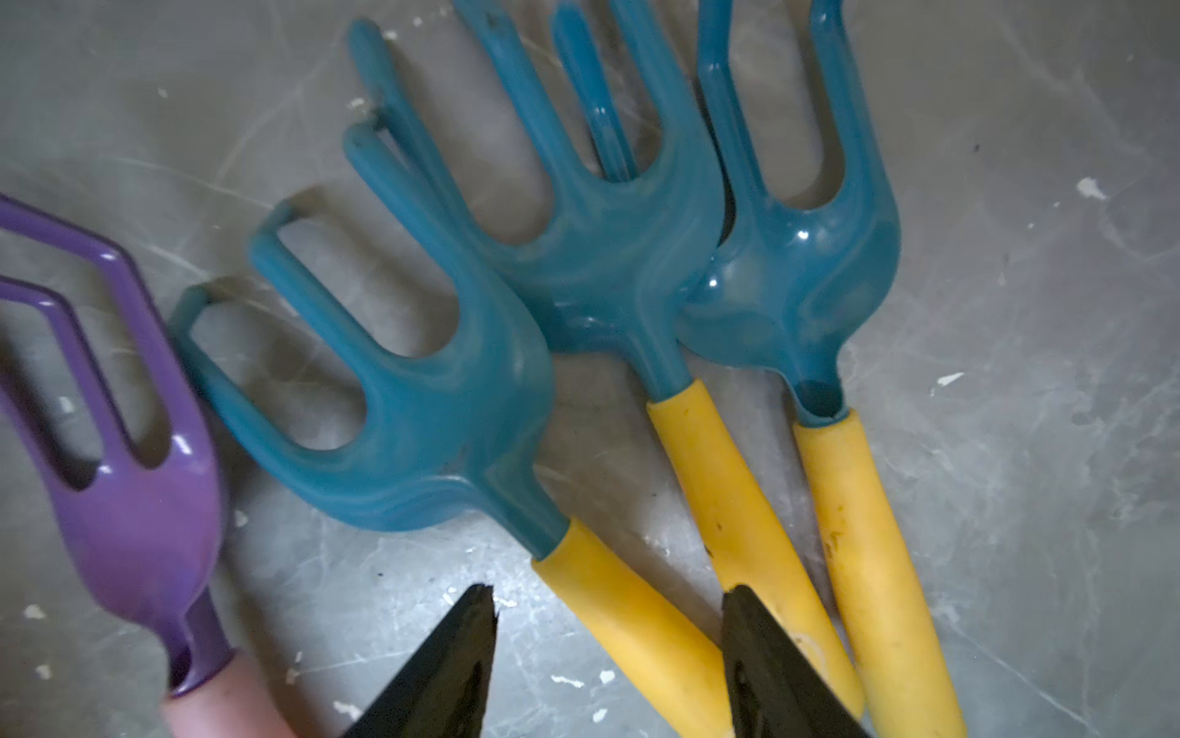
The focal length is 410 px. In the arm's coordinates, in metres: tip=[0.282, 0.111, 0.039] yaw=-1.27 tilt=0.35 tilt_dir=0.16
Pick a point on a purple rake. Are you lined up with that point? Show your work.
Purple rake: at (141, 510)
Spot straight below the gripper: (601, 561)
Gap right in the picture: about -0.119 m
Gap up in the picture: about 0.016 m
Picture right, in the arm's axes = (cos(yaw), sin(yaw)) = (cos(-1.27), sin(-1.27)) = (0.296, -0.955)
Picture up, in the arm's axes = (-sin(yaw), cos(yaw)) = (0.955, 0.296)
Move = gap right * picture right + gap up * picture up = -0.119 * (0.296, -0.955) + 0.016 * (0.955, 0.296) = (-0.020, 0.118) m
Target = tip + move = (0.282, 0.111) + (-0.020, 0.118) = (0.262, 0.229) m
Distance to move = sqrt((-0.020)^2 + 0.118^2) = 0.120 m
Lined up (within 0.02 m)? 0.120 >= 0.02, so no
